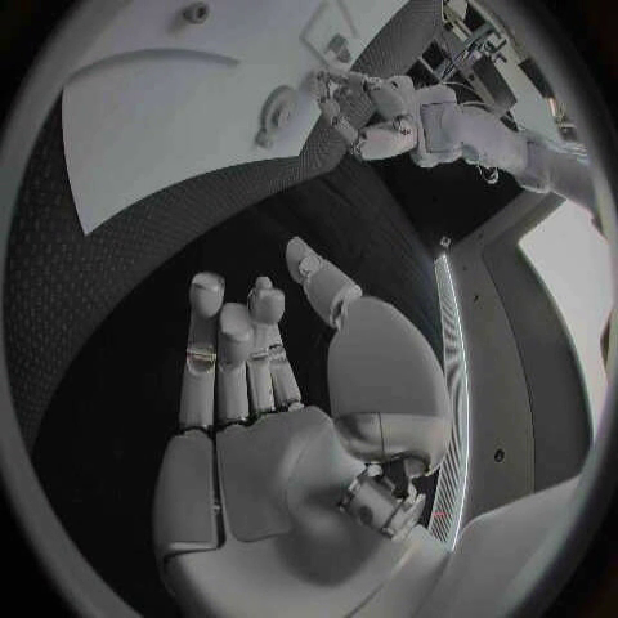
how far the surface at (236, 135) from the surface at (374, 246)
[centimetres]

About 149.1 centimetres.

Find the depth of the surface at (236, 135). [centimetres]

Somewhere near 16.5 centimetres.

Could you estimate how far the surface at (348, 170) is from the camera? [centimetres]

Maybe 171.7 centimetres.

